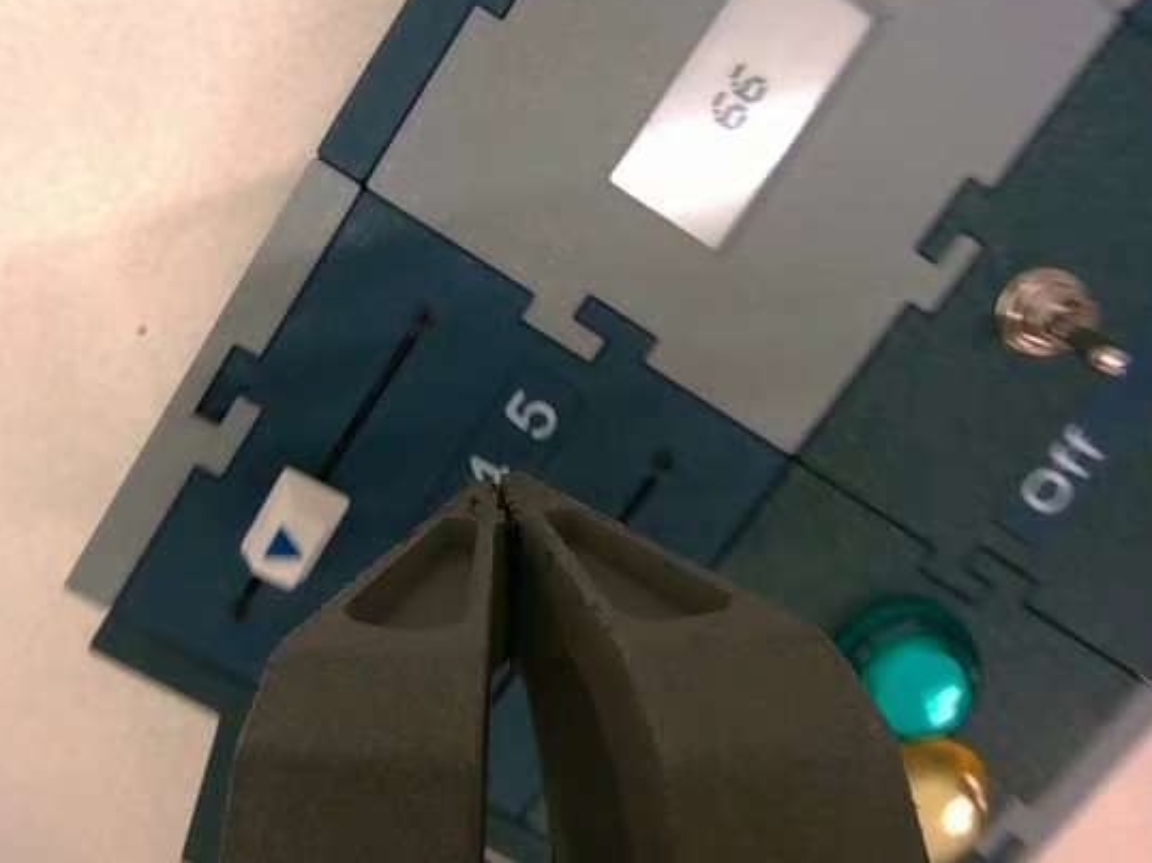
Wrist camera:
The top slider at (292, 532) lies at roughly 17 cm from the camera.
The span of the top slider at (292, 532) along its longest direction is 2 cm.
